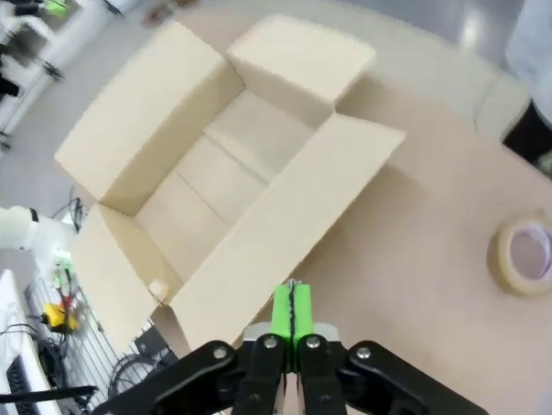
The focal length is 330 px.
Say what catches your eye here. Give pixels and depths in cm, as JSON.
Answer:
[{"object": "open brown cardboard box", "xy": [229, 188], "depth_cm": 55.5}]

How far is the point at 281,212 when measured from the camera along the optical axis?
0.382 m

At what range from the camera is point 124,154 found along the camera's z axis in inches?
20.86

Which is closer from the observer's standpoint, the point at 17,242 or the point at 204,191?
the point at 204,191

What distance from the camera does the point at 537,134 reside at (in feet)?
2.442

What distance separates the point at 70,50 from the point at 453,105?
13.249 feet

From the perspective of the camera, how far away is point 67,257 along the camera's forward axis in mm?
770

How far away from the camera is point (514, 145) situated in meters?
0.901

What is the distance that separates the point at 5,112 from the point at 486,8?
4.862 m

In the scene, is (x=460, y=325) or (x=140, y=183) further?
(x=140, y=183)

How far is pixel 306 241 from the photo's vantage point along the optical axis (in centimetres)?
32.4

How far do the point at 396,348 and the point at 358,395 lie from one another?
0.344 metres

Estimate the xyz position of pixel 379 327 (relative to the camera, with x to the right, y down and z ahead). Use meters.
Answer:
(0.139, 0.160, 0.404)

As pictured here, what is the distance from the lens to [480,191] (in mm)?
414

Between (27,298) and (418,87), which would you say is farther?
(418,87)

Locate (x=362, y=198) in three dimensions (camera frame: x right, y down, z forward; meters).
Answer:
(0.127, -0.014, 0.474)

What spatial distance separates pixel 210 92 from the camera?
1.872 ft

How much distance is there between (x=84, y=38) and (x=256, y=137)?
3957mm
